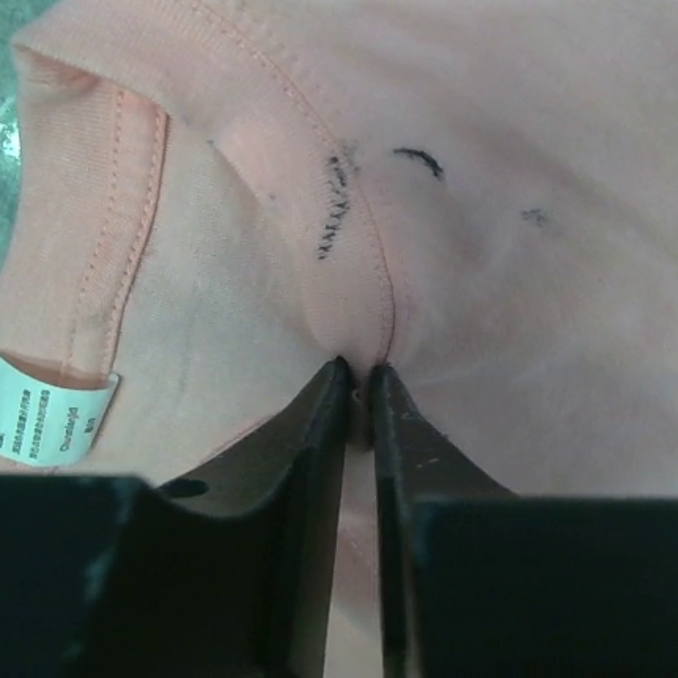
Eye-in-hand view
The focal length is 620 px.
If you faced the camera, which of your ears, left or right, would be nearer to the pink cloth at 560,170?
1) right
2) left
=> 2
To push the pink cloth at 560,170 off the farther of the photo's left and right edges, which side of it do I poke, right or left?
1) right
2) left
=> 1
To line up the gripper with the white care tag at 38,425, which way, right or left, should the white care tag at 38,425 be moved in the camera's view?
1) left
2) right
=> 2
